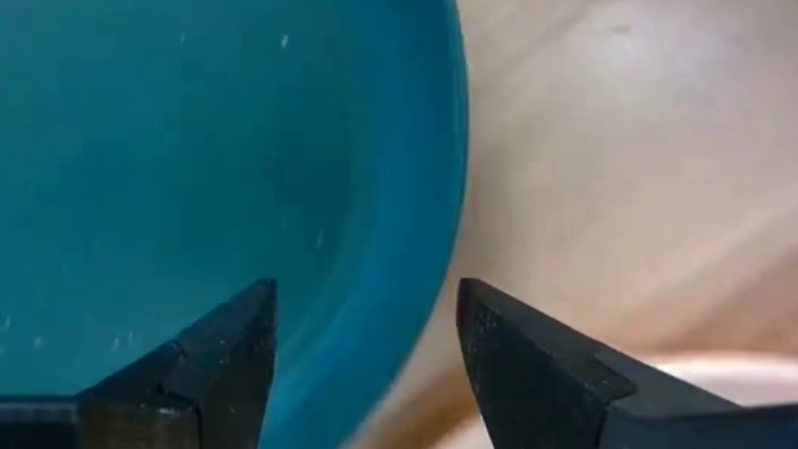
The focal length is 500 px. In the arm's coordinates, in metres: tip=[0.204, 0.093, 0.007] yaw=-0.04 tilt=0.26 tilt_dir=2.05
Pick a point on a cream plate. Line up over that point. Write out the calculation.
Cream plate: pixel (754, 379)
Spot straight below the gripper: (378, 280)
Gap right in the image ≈ 0.086 m
Gap up in the image ≈ -0.020 m
Image right, in the arm's axes = (cos(yaw), sin(yaw)) = (cos(-0.04), sin(-0.04)) = (0.999, -0.040)
Image up, in the arm's axes = (-sin(yaw), cos(yaw)) = (0.040, 0.999)
Move = gap right · image right + gap up · image up = 0.086 · (0.999, -0.040) + (-0.020) · (0.040, 0.999) = (0.085, -0.023) m
Goal = tip + move = (0.204, 0.093) + (0.085, -0.023) = (0.289, 0.070) m
Distance to move = √(0.085² + (-0.023)²) = 0.088 m
Lined up already (within 0.02 m)? 0.088 ≥ 0.02, so no
